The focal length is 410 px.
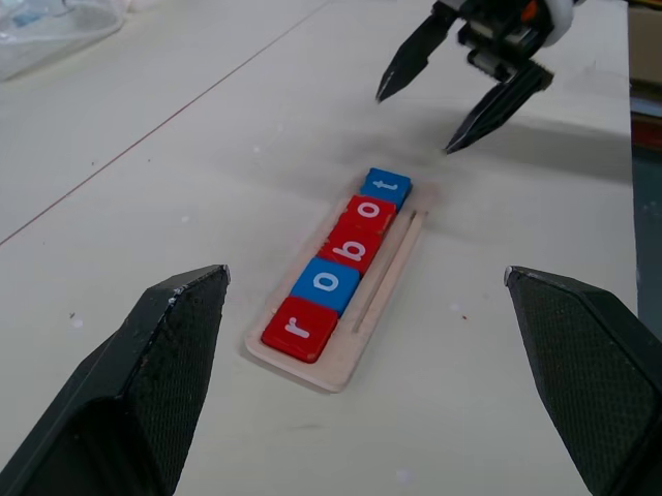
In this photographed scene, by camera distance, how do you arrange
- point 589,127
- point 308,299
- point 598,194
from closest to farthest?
point 308,299
point 598,194
point 589,127

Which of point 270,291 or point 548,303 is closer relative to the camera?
point 548,303

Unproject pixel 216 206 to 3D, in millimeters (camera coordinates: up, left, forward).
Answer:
(33, 78, 279)

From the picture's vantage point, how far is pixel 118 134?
0.333 m

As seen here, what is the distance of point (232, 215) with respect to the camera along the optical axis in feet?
0.898

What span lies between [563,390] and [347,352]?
0.450ft

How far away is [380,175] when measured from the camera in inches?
11.49

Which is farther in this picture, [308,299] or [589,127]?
[589,127]

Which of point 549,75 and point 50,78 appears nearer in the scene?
point 549,75

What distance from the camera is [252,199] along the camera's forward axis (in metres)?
0.284

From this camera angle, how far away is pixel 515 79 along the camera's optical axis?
0.248m

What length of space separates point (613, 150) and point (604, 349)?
0.338 meters

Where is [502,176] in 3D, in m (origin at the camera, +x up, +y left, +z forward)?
(0.059, -0.129, 0.306)

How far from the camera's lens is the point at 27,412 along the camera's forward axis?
18.4 cm

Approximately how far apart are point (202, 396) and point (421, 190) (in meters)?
0.239

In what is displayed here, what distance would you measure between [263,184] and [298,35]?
0.271 metres

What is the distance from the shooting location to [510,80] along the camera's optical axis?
0.824ft

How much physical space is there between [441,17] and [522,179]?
13.0 cm

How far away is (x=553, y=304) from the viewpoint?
82 millimetres

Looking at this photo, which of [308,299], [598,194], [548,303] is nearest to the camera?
[548,303]

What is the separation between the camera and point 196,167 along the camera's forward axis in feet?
1.006

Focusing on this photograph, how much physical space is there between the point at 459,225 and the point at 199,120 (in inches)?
9.25

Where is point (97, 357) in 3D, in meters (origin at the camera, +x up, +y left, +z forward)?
(-0.016, 0.037, 0.063)
